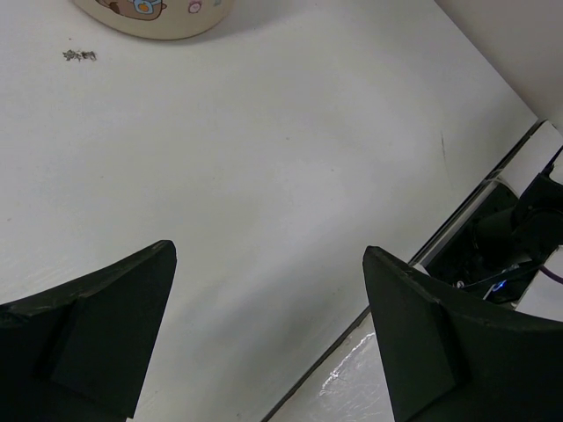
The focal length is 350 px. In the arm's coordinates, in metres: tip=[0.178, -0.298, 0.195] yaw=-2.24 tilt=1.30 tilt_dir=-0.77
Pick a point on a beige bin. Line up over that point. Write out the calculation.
Beige bin: at (159, 19)
Where the gripper would land: (206, 308)
Offset right in the image ≈ -0.081 m
Offset up in the image ≈ 0.280 m
Image right, in the arm's axes = (cos(yaw), sin(yaw)) = (cos(-2.24), sin(-2.24)) = (-0.620, -0.784)
Image up, in the arm's axes = (-sin(yaw), cos(yaw)) = (0.784, -0.620)
Move = offset right × image right + offset up × image up = -0.081 × (-0.620, -0.784) + 0.280 × (0.784, -0.620) = (0.270, -0.110) m
Goal = tip + move = (0.178, -0.298) + (0.270, -0.110) = (0.448, -0.408) m
Distance to move = √(0.270² + (-0.110)²) = 0.292 m
Already lined up (within 0.02 m)? 0.292 ≥ 0.02, so no
